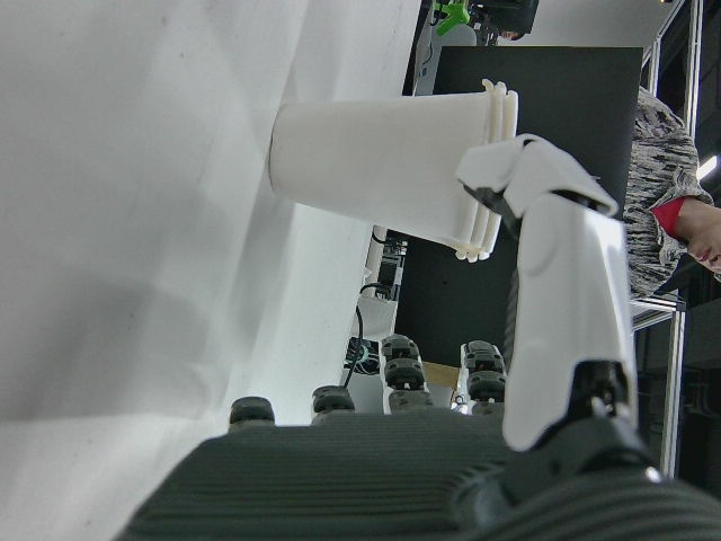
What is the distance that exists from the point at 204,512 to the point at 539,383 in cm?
5.5

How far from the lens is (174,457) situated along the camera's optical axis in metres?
0.213

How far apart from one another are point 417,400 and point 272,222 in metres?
0.122

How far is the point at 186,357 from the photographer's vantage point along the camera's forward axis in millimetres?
209

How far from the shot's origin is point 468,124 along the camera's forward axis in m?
0.228

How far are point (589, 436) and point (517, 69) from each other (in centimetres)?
84.7

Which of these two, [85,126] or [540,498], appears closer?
[540,498]

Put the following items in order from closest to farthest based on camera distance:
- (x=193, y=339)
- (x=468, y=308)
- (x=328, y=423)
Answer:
1. (x=328, y=423)
2. (x=193, y=339)
3. (x=468, y=308)

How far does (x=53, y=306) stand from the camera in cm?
13.4

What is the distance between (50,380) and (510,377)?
0.119 metres

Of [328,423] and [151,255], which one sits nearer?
[328,423]

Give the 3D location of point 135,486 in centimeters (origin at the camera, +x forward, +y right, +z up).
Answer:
(18.9, -8.2, -7.7)

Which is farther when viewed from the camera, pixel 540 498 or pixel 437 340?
pixel 437 340

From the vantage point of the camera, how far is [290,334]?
1.118 ft

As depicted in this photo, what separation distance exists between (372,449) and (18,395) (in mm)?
94

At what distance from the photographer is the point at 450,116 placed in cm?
23.1

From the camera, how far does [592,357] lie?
80 millimetres

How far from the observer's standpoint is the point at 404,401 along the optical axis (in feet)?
0.682

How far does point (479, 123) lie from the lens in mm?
226

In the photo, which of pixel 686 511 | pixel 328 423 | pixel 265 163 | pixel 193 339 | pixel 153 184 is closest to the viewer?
pixel 686 511

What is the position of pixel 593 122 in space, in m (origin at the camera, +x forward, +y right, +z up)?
(0.773, 0.342, 0.225)

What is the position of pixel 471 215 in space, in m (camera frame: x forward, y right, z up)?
(0.231, 0.048, 0.026)

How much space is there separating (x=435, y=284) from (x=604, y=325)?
728 mm
